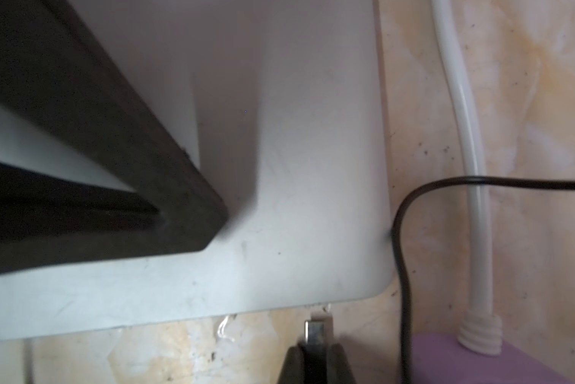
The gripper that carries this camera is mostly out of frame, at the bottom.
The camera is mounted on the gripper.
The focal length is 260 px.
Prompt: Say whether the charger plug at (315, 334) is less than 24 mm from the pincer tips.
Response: yes

